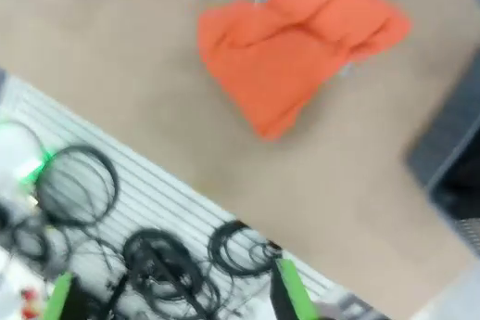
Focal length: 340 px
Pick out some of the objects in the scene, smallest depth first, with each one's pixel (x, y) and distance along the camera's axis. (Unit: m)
1. black coiled cable: [261, 255]; 0.796 m
2. black coiled cable: [65, 193]; 0.847 m
3. black coiled cable: [49, 248]; 0.927 m

